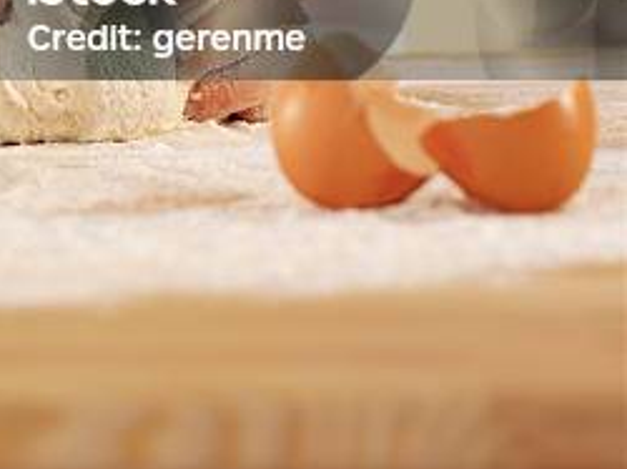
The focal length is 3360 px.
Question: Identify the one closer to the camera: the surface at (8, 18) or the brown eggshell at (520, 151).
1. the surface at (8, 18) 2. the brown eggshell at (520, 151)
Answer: 2

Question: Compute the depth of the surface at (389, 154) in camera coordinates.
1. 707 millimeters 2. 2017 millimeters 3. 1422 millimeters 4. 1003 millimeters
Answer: 4

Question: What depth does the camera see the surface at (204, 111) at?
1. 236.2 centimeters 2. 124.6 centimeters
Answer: 2

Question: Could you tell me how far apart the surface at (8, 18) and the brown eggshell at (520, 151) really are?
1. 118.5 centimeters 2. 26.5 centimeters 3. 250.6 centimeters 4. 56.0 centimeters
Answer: 2

